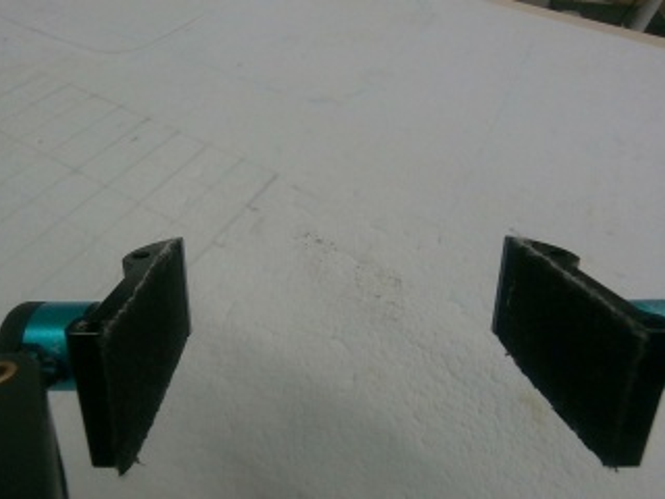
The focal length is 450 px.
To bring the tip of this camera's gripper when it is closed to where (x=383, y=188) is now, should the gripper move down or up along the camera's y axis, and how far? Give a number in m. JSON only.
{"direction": "up", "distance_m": 0.034}

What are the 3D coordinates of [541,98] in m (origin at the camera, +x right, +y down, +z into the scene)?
(0.119, -0.087, 0.269)

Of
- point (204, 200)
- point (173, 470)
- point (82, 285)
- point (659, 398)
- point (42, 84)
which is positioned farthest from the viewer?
point (42, 84)

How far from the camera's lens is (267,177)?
203mm

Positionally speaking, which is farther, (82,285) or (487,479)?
(82,285)

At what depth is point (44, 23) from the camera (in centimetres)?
27.7

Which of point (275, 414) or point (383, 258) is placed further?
point (383, 258)

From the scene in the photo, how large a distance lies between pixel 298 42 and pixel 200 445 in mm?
248

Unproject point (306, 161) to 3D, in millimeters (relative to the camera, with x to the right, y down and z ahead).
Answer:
(-13, -42, 213)

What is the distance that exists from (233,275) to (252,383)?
0.043m

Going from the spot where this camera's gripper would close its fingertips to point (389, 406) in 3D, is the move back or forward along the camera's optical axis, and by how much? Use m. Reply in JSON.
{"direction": "forward", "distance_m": 0.029}

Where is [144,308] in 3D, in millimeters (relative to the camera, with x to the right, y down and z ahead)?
(-33, 10, 76)

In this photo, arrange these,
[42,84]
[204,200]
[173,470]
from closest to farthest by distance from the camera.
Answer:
[173,470], [204,200], [42,84]

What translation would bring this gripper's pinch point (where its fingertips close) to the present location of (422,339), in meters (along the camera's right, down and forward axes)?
(0.031, 0.025, 0.046)

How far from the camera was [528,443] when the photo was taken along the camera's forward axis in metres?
0.139

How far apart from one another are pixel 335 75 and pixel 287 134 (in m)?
0.064

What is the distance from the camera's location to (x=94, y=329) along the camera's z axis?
62mm

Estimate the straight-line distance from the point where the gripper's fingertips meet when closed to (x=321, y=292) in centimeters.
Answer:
5.5

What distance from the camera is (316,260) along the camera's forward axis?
0.577 feet

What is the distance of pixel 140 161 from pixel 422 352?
0.486ft

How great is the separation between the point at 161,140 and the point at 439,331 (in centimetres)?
15.4

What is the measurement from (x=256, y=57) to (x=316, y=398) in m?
0.213

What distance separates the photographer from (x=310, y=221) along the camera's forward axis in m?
0.189

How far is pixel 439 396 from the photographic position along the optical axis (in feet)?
0.479

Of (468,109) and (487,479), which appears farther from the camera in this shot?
(468,109)

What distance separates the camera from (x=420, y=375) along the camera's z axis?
15.0 centimetres

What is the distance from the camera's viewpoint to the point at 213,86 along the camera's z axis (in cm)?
24.6
